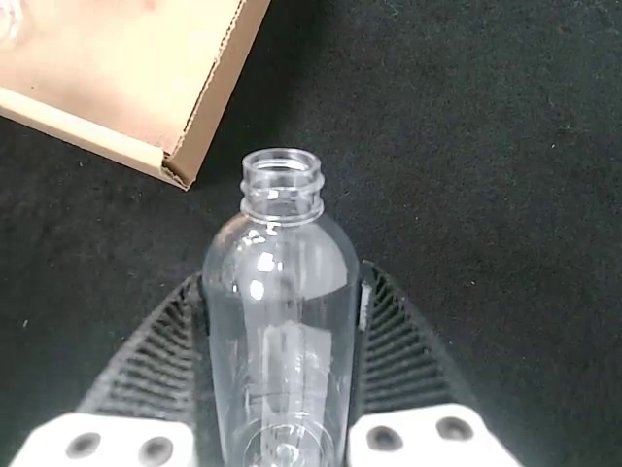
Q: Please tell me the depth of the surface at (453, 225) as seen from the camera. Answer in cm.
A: 20.4 cm, roughly.
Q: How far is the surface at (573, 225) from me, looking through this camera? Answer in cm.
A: Roughly 20.6 cm from the viewpoint.
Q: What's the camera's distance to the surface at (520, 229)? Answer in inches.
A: Depth: 8.1 in.
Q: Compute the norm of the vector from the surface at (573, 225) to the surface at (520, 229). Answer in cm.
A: Close to 2.5 cm.
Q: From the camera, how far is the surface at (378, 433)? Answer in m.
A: Roughly 0.078 m.
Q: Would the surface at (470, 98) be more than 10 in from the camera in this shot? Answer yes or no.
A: no
